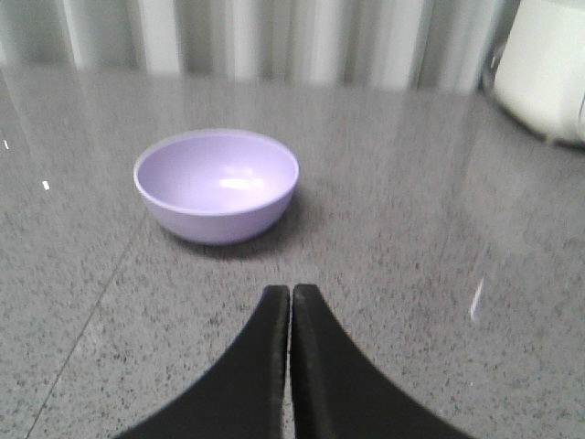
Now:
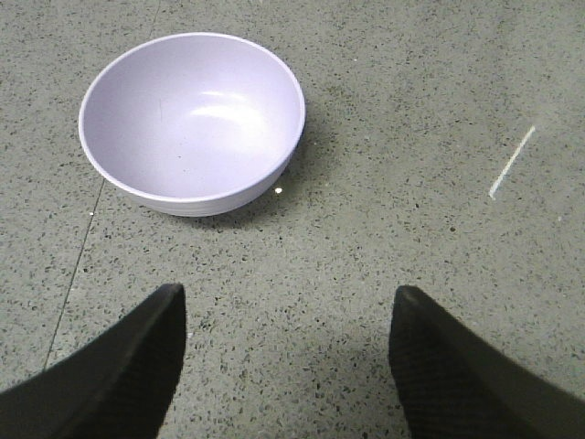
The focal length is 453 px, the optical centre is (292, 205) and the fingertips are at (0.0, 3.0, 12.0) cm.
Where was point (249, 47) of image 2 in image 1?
[260, 142]
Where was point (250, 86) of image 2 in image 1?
[259, 164]
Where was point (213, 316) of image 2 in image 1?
[220, 316]
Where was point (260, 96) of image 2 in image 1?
[265, 169]
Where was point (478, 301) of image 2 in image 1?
[441, 312]
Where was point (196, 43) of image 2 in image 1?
[223, 138]
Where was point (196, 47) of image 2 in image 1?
[222, 140]
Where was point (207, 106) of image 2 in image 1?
[225, 178]
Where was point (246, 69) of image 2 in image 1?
[256, 154]
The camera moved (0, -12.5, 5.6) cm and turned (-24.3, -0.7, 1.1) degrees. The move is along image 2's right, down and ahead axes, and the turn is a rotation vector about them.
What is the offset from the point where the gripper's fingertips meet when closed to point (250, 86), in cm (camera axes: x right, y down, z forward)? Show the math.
Match in image 1: (259, 164)
Lens distortion: small
With the camera's turn undone = (259, 164) rotated by (24.3, 0.7, -1.1) degrees = (257, -50)
Parallax in y = -50 - 86 = -136 px
Pixels from centre = -50 - 205 = -255 px
Depth = (focal length * move down - pixels from centre * move ahead) / parallax = (453 * (-12.5) - (-255) * 5.6) / (-136) = (-5662.5 - (-1428)) / (-136) = -4234.5 / (-136) = 31.1 cm
Right of the camera = (x - centre x) * depth / focal length = (250 - 292) * 31.1 / 453 = -2.9 cm
Down from the camera = (y - centre y) * depth / focal length = (86 - 205) * 31.1 / 453 = -8.2 cm
Offset = (right, down, depth) - fingertips = (-2.9, -8.2, 31.1) - (0.0, 3.0, 12.0) = (-2.9, -11.2, 19.1) cm
Would the fingertips close on that exact spot? no
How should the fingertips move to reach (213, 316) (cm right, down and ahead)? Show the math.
Match in image 1: (220, 316)
Lens distortion: small
With the camera's turn undone = (220, 316) rotated by (24.3, 0.7, -1.1) degrees = (227, 122)
Parallax in y = 122 - 316 = -194 px
Pixels from centre = 122 - 205 = -83 px
Depth = (focal length * move down - pixels from centre * move ahead) / parallax = (453 * (-12.5) - (-83) * 5.6) / (-194) = (-5662.5 - (-464.8)) / (-194) = -5197.7 / (-194) = 26.8 cm
Right of the camera = (x - centre x) * depth / focal length = (213 - 292) * 26.8 / 453 = -4.7 cm
Down from the camera = (y - centre y) * depth / focal length = (316 - 205) * 26.8 / 453 = 6.6 cm
Offset = (right, down, depth) - fingertips = (-4.7, 6.6, 26.8) - (0.0, 3.0, 12.0) = (-4.7, 3.6, 14.8) cm
Would the fingertips close on that exact spot? no
